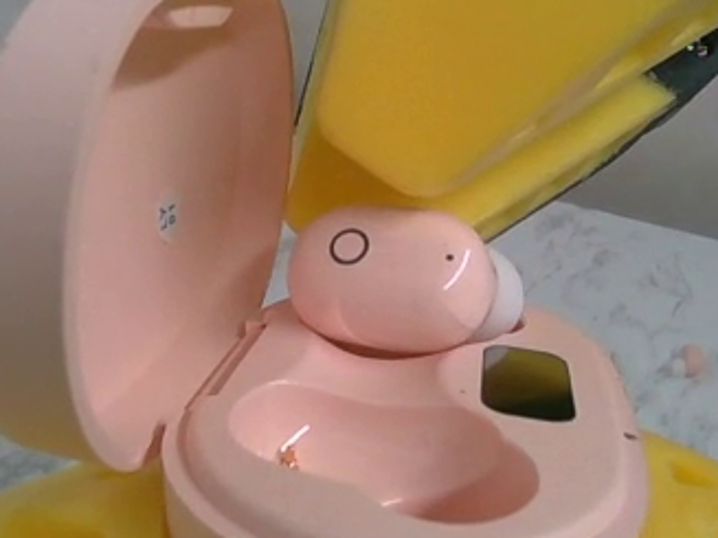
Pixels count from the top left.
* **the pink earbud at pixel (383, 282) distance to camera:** 8.3 cm
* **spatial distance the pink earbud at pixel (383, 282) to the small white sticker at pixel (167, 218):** 2.1 cm
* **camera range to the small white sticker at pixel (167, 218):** 8.2 cm
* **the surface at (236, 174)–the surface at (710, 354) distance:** 52.4 cm
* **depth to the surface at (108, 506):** 7.0 cm
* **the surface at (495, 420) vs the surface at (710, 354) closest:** the surface at (495, 420)
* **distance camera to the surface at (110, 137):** 7.0 cm
